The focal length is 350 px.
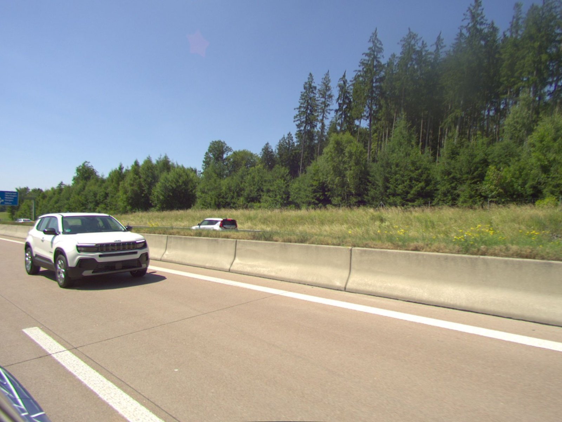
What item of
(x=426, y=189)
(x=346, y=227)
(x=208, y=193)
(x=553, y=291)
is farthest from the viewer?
(x=208, y=193)

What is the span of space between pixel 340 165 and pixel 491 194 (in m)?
17.8

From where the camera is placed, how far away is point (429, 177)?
38.7 m

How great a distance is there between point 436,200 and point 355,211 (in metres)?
8.45

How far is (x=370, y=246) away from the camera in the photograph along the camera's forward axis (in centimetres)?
680

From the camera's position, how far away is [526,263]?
16.2ft

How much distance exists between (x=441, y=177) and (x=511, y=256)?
35.4 meters

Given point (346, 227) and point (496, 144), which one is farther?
point (496, 144)

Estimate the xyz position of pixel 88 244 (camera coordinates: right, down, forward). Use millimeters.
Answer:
(-5701, 961, 10486)

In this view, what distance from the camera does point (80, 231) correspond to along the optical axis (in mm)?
10707

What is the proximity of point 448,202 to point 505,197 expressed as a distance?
16.9 ft

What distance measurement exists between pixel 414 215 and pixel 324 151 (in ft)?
60.8

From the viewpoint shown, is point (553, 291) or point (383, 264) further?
point (383, 264)

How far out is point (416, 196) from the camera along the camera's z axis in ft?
125

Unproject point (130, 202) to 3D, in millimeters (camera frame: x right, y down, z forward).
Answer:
(-32332, -1709, 75937)

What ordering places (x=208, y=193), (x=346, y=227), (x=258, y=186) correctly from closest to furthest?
(x=346, y=227) → (x=258, y=186) → (x=208, y=193)

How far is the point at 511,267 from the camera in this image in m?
5.07

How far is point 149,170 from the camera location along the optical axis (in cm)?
7765

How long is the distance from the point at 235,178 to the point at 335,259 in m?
68.3

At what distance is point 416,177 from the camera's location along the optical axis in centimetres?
3837

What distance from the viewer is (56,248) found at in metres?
9.75

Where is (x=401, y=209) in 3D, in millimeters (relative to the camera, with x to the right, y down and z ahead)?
(13028, -194, 37710)

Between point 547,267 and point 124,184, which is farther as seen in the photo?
point 124,184
